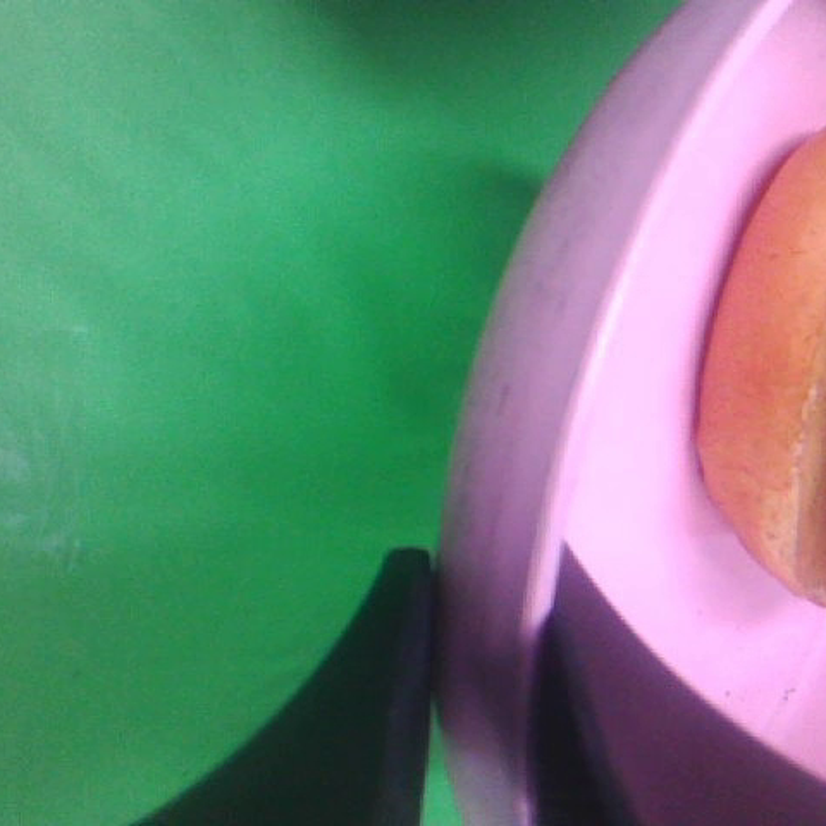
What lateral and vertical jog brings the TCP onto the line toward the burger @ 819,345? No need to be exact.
6 centimetres to the right, then 3 centimetres up
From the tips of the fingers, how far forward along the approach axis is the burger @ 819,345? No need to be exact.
3 centimetres
